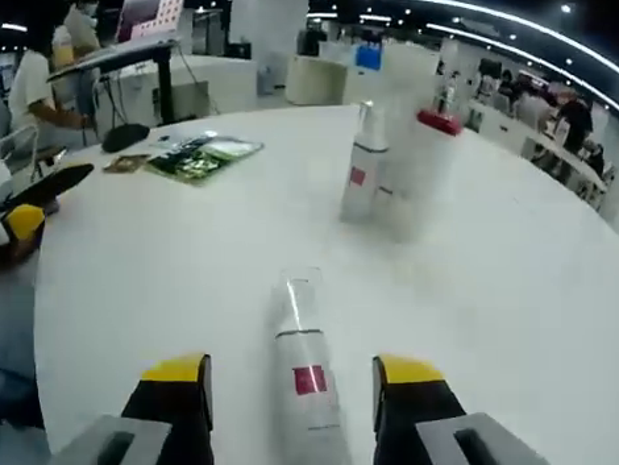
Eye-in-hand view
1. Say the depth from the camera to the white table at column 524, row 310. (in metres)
0.271 metres
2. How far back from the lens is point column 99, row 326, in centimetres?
16.8 centimetres
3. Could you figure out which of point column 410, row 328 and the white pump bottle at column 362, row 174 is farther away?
the white pump bottle at column 362, row 174
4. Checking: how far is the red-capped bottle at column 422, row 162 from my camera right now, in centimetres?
26.0 centimetres
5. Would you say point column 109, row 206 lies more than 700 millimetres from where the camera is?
no
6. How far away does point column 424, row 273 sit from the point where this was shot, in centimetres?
31.7 centimetres
